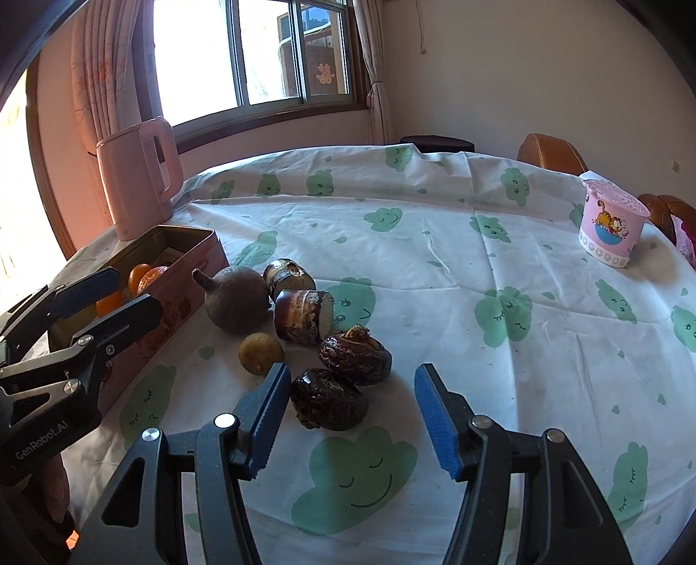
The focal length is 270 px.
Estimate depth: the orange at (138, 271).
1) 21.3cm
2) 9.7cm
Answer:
1
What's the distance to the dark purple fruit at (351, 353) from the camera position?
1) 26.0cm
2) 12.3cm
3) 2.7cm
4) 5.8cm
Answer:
2
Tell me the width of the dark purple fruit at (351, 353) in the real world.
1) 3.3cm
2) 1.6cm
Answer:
1
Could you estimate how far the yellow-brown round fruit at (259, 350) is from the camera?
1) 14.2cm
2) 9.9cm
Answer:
1
